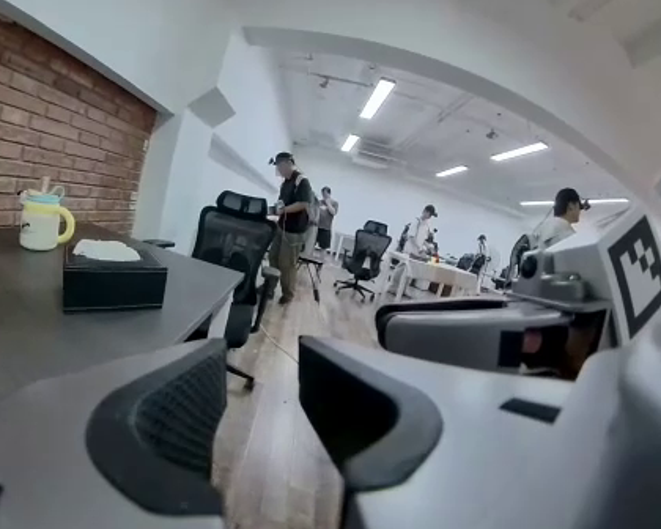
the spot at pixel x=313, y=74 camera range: 2853 millimetres
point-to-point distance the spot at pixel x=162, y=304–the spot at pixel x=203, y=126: 1355 millimetres
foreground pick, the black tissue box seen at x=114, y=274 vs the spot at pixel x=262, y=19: The black tissue box seen at x=114, y=274
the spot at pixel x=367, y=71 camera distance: 2721 millimetres
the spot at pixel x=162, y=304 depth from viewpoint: 441 millimetres
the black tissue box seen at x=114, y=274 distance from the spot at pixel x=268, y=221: 1237 millimetres
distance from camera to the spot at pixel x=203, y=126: 1234 millimetres
